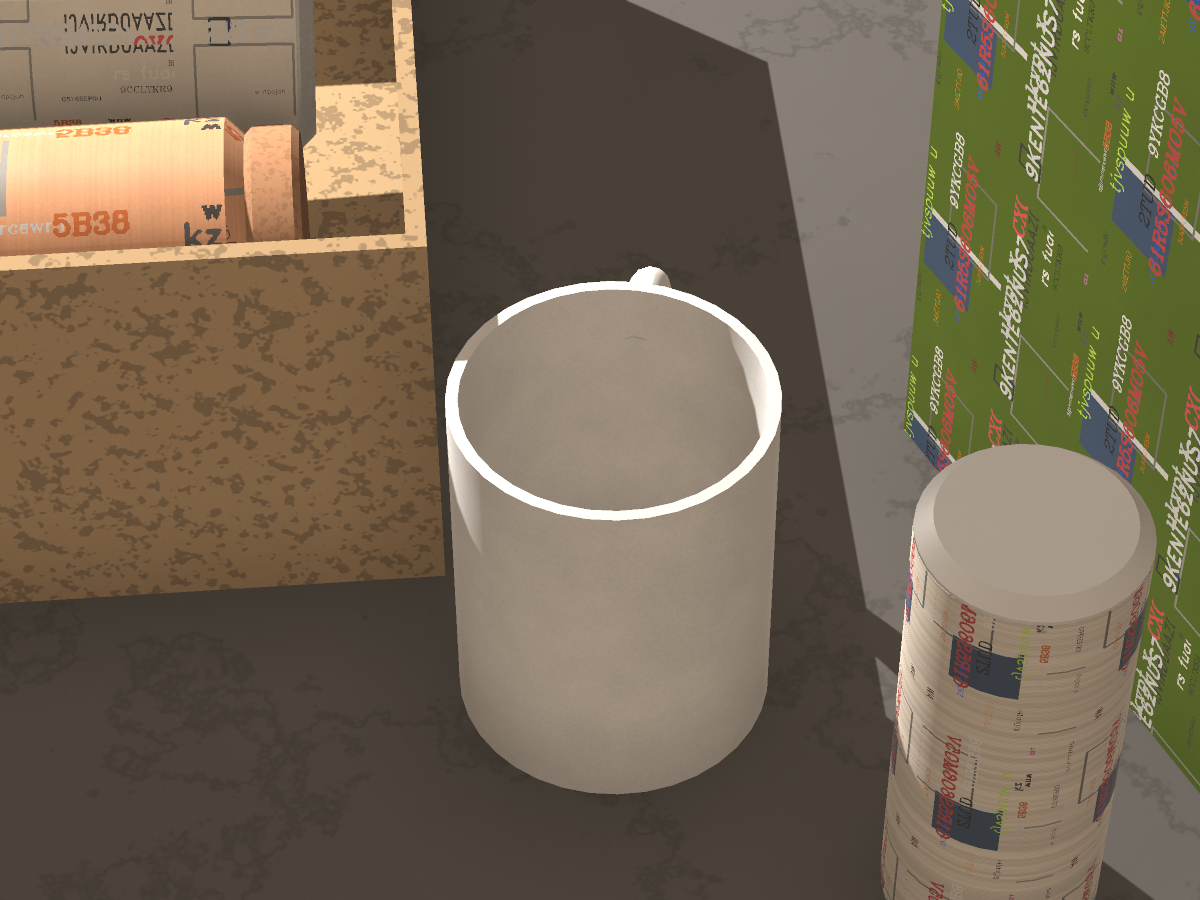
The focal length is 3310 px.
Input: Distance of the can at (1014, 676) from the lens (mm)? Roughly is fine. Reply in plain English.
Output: Its depth is about 719 mm.
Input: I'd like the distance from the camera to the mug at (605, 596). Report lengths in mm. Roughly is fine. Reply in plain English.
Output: Roughly 784 mm.
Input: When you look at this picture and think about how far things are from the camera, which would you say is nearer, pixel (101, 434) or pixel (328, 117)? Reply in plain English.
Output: That's pixel (101, 434).
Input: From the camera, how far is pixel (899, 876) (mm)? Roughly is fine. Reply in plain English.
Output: 795 mm, roughly.
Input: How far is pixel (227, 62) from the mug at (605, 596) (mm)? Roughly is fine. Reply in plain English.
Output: 219 mm or so.
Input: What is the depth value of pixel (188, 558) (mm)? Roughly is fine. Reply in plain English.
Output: That's 877 mm.
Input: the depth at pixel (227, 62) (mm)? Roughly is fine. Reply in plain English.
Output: Approximately 914 mm.
